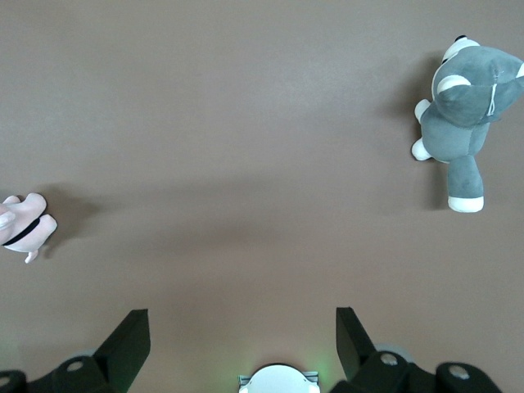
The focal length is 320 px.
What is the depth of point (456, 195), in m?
0.533
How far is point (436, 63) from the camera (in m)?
0.575
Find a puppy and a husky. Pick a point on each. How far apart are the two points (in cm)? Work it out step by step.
Puppy: pixel (24, 223), depth: about 60.5 cm
Husky: pixel (467, 107), depth: about 45.8 cm
Offset across the image: about 77.9 cm
Depth offset = 60.5 - 45.8 = 14.7 cm
Total distance = sqrt(offset across the image^2 + depth offset^2) = sqrt(77.9^2 + 14.7^2) = 79.3 cm
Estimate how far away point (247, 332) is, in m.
0.714
